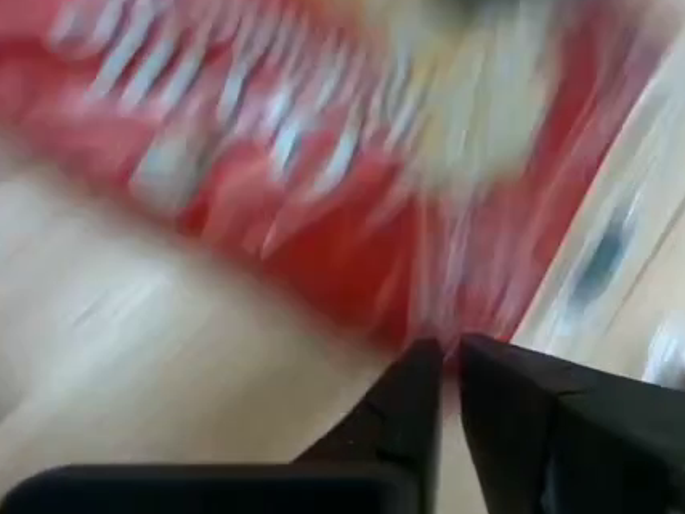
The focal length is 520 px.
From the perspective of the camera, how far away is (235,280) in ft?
0.372

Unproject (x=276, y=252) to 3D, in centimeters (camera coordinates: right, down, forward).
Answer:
(-1.3, -0.1, 11.0)

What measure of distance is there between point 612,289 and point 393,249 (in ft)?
0.243

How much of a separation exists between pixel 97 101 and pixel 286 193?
0.040m

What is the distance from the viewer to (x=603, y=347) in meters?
0.139

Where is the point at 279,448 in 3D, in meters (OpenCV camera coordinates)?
(-0.013, 0.040, 0.110)

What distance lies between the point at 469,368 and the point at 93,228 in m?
0.078

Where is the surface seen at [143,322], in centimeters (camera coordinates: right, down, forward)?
(-4.0, 1.3, 10.8)

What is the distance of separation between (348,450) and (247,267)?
60 mm

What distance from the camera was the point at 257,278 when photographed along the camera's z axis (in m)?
0.114

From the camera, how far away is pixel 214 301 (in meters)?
0.112

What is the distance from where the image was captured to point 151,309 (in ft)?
0.358

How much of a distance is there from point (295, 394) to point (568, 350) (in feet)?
0.246

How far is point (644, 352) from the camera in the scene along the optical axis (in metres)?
0.143

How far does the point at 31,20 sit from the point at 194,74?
1.19 inches

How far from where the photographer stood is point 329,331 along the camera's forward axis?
0.383 ft

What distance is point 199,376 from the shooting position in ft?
0.357

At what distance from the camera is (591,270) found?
14.2 centimetres
